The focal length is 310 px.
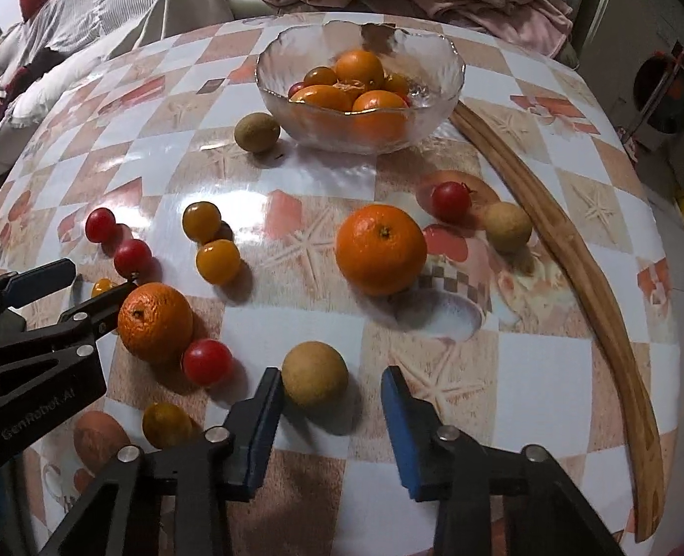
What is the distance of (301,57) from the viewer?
0.578 ft

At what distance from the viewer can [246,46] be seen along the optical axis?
24.4 centimetres

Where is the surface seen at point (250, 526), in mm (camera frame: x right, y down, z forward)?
(-40, 110, 98)

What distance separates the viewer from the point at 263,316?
0.448 feet

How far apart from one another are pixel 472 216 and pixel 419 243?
0.193ft

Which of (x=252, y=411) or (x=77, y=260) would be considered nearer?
(x=252, y=411)

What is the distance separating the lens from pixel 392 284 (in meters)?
0.121

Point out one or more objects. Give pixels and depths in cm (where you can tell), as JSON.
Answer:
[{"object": "big orange mandarin", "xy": [381, 250], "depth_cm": 11.5}, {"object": "clear glass bowl", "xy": [438, 84]}, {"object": "long curved wooden stick", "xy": [582, 268], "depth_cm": 13.1}, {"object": "red cherry tomato", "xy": [207, 362], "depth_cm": 11.1}, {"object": "tan round longan-like fruit", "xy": [315, 373], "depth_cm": 10.7}]

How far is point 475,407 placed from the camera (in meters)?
0.118

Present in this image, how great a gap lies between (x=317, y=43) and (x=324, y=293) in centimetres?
18.2

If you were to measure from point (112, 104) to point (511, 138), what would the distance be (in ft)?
1.297

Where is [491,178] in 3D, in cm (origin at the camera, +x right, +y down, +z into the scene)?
(9.2, -6.2, 16.6)

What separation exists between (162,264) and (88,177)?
0.480 ft

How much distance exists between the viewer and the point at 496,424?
0.115 m

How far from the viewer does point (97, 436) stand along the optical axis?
0.110m

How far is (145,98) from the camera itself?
223 millimetres

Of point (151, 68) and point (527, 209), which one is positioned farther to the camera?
point (151, 68)

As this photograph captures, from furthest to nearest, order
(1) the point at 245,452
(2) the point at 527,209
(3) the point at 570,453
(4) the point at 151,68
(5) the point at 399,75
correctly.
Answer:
(4) the point at 151,68 > (5) the point at 399,75 > (2) the point at 527,209 > (3) the point at 570,453 > (1) the point at 245,452
